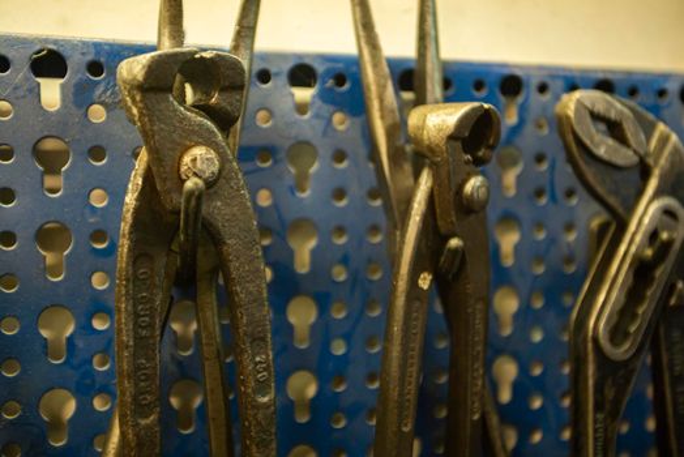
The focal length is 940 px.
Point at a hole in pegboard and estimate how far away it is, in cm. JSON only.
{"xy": [48, 76], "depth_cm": 37.3}
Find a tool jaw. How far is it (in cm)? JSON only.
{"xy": [180, 107], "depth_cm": 29.6}
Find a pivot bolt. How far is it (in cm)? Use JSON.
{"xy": [200, 165], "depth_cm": 29.5}
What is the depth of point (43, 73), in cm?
37.2
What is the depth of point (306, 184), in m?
0.403
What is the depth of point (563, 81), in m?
0.434
